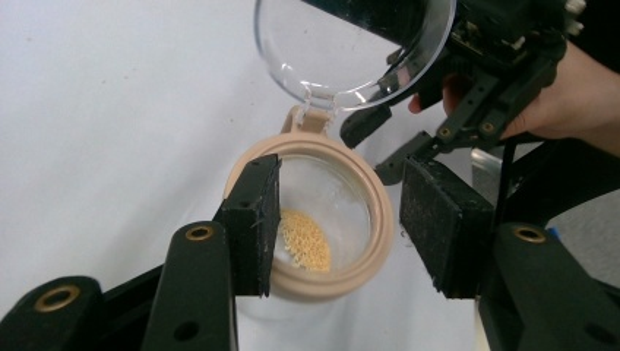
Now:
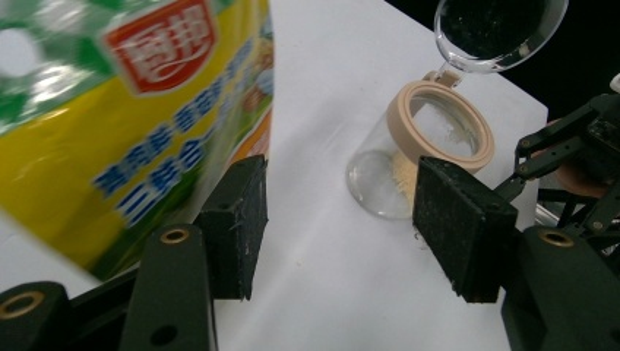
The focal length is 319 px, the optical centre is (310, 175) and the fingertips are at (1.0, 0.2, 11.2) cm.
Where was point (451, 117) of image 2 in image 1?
[332, 173]
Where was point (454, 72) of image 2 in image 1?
[317, 113]
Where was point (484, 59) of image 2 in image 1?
[354, 87]
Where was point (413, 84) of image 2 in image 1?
[265, 143]
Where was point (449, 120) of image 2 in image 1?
[334, 175]
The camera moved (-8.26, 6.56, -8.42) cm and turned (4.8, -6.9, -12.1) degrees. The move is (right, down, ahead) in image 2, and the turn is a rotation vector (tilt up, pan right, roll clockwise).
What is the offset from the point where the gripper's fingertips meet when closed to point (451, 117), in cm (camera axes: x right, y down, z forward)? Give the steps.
Match in image 1: (332, 173)
Lens distortion: small
Without the rotation = (332, 173) rotated by (-4.8, 6.9, 12.1) degrees = (368, 209)
Shift in y = 209 - 117 = 92 px
Pixels from centre = 209 - 175 = 34 px
Depth = (focal length · move down - pixels from centre · move ahead) / shift = (319 · 6.56 - 34 · (-8.42)) / 92 = (2092.64 - (-286.28)) / 92 = 2378.92 / 92 = 25.9 cm
Right of the camera = (x - centre x) · depth / focal length = (451 - 310) · 25.9 / 319 = 11.4 cm
Down from the camera = (y - centre y) · depth / focal length = (117 - 175) · 25.9 / 319 = -4.7 cm
Offset = (right, down, depth) - fingertips = (11.4, -4.7, 25.9) - (1.0, 0.2, 11.2) = (10.4, -4.9, 14.7) cm
Between the fingers? no
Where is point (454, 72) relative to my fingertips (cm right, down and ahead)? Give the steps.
Match in image 1: (317, 113)
Lens distortion: small
Without the rotation = (317, 113) rotated by (-4.8, 6.9, 12.1) degrees = (365, 146)
Shift in x = 365 - 454 = -89 px
Pixels from centre = 365 - 310 = 55 px
Depth = (focal length · move right - pixels from centre · move ahead) / shift = (319 · (-8.26) - 55 · (-8.42)) / (-89) = (-2634.94 - (-463.1)) / (-89) = -2171.84 / (-89) = 24.4 cm
Right of the camera = (x - centre x) · depth / focal length = (454 - 310) · 24.4 / 319 = 11.0 cm
Down from the camera = (y - centre y) · depth / focal length = (72 - 175) · 24.4 / 319 = -7.9 cm
Offset = (right, down, depth) - fingertips = (11.0, -7.9, 24.4) - (1.0, 0.2, 11.2) = (10.0, -8.1, 13.2) cm
Between the fingers? no
